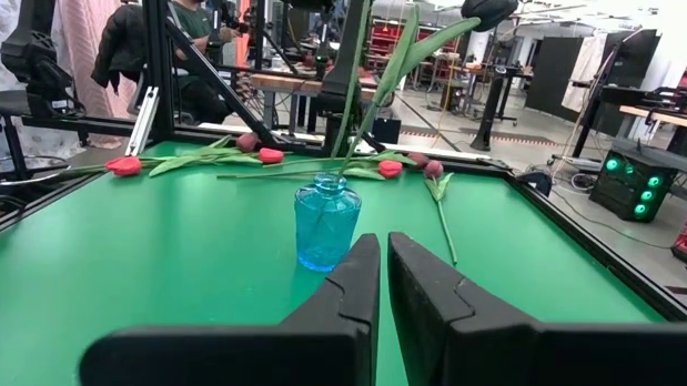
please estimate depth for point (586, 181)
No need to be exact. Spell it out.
Three hundred seventy-eight centimetres.
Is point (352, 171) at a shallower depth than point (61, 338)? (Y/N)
N.
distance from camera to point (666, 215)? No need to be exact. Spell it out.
Three hundred thirty-four centimetres.
